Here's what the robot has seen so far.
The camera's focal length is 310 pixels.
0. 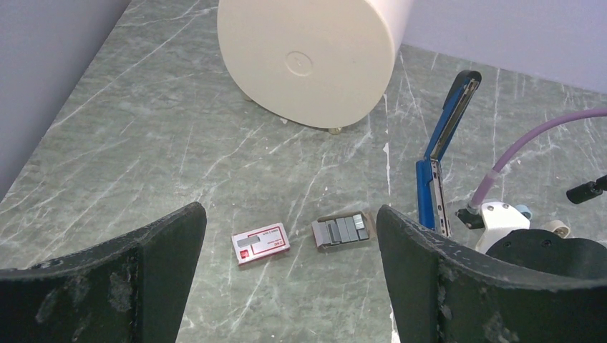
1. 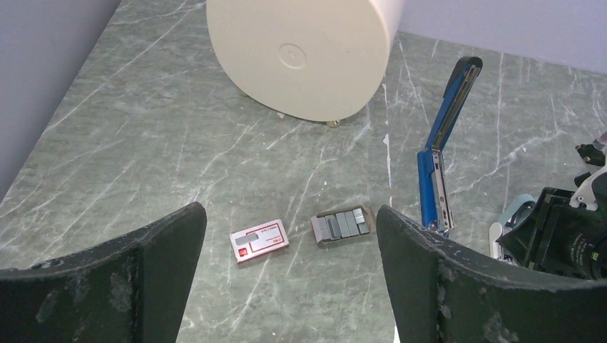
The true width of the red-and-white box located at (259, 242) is 1.4 inches.
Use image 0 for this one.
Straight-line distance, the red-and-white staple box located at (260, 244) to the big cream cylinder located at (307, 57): 9.5 inches.
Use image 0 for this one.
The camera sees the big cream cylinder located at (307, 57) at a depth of 14.9 inches.
